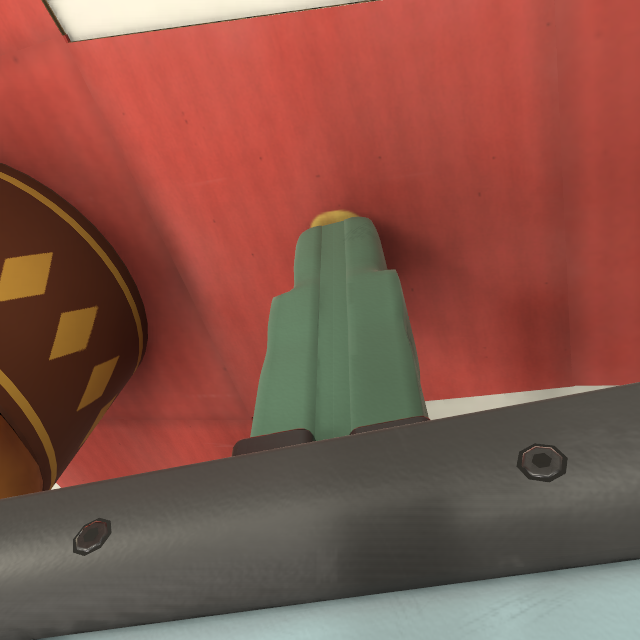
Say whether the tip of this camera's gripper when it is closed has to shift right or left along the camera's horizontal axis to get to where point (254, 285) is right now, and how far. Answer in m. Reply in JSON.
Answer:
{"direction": "left", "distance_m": 0.025}

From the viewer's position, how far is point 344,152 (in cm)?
13.5

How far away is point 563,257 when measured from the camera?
137 mm

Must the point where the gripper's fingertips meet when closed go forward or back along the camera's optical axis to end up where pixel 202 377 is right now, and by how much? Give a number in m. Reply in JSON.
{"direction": "forward", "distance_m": 0.049}

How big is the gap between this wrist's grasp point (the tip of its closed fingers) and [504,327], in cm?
4.7

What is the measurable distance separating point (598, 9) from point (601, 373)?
9.0 centimetres

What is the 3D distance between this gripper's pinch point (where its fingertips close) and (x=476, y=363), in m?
0.050

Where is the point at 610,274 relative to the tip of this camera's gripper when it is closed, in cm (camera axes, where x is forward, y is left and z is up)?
(-1.5, -6.3, -0.6)

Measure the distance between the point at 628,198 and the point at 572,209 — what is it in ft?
0.037

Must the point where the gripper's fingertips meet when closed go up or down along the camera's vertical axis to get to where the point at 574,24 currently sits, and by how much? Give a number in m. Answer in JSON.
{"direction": "up", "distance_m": 0.038}

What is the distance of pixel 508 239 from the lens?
0.138m

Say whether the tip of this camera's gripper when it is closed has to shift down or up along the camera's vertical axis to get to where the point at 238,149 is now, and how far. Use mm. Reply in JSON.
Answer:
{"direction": "up", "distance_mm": 25}

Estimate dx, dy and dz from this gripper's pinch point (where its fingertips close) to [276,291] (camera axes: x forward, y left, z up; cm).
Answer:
(1.6, 1.9, -0.9)

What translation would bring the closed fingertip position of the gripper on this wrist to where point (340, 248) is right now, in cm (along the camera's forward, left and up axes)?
(-1.8, 0.1, -0.1)

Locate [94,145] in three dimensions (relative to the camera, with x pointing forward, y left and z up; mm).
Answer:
(153, 60, 46)

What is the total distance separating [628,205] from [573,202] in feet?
0.037

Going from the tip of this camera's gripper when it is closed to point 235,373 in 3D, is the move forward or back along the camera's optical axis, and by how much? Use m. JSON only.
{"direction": "forward", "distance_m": 0.044}

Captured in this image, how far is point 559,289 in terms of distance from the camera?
0.143 m

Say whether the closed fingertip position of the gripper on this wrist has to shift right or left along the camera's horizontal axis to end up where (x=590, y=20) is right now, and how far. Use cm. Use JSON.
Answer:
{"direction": "right", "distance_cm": 4.4}

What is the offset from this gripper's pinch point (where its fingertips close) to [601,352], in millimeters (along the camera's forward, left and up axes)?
(-1, -68, -26)
